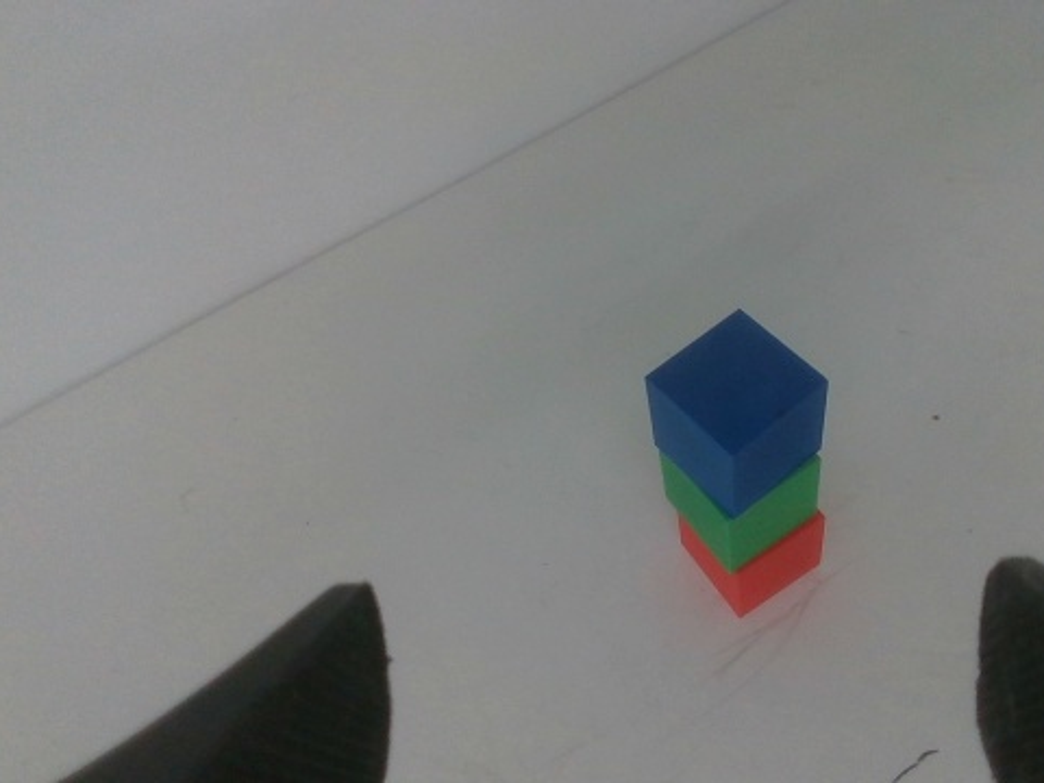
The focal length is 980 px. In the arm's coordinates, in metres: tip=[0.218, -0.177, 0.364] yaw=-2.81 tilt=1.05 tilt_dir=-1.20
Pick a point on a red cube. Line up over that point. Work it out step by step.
Red cube: at (757, 564)
Going straight down, the gripper lands: below the image
Error right in the image: about 0.012 m
Error up in the image: about 0.160 m
Image right, in the arm's axes = (cos(yaw), sin(yaw)) = (cos(-2.81), sin(-2.81)) = (-0.946, -0.326)
Image up, in the arm's axes = (-sin(yaw), cos(yaw)) = (0.326, -0.946)
Move = error right * image right + error up * image up = 0.012 * (-0.946, -0.326) + 0.160 * (0.326, -0.946) = (0.041, -0.155) m
Target = tip + move = (0.218, -0.177) + (0.041, -0.155) = (0.259, -0.332) m
Distance to move = sqrt(0.041^2 + (-0.155)^2) = 0.160 m
Lined up already (within 0.02 m)? 0.160 >= 0.02, so no
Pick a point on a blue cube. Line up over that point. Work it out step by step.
Blue cube: at (736, 403)
Going straight down, the gripper lands: below the image
Error right in the image: about 0.009 m
Error up in the image: about 0.173 m
Image right, in the arm's axes = (cos(yaw), sin(yaw)) = (cos(-2.81), sin(-2.81)) = (-0.946, -0.326)
Image up, in the arm's axes = (-sin(yaw), cos(yaw)) = (0.326, -0.946)
Move = error right * image right + error up * image up = 0.009 * (-0.946, -0.326) + 0.173 * (0.326, -0.946) = (0.048, -0.167) m
Target = tip + move = (0.218, -0.177) + (0.048, -0.167) = (0.266, -0.344) m
Distance to move = sqrt(0.048^2 + (-0.167)^2) = 0.174 m
Lined up already (within 0.02 m)? 0.174 >= 0.02, so no
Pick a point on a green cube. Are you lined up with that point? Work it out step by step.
Green cube: at (773, 518)
Going straight down, the gripper lands: below the image
Error right in the image: about 0.021 m
Error up in the image: about 0.164 m
Image right, in the arm's axes = (cos(yaw), sin(yaw)) = (cos(-2.81), sin(-2.81)) = (-0.946, -0.326)
Image up, in the arm's axes = (-sin(yaw), cos(yaw)) = (0.326, -0.946)
Move = error right * image right + error up * image up = 0.021 * (-0.946, -0.326) + 0.164 * (0.326, -0.946) = (0.034, -0.162) m
Target = tip + move = (0.218, -0.177) + (0.034, -0.162) = (0.252, -0.339) m
Distance to move = sqrt(0.034^2 + (-0.162)^2) = 0.166 m
Lined up (within 0.02 m)? 0.166 >= 0.02, so no
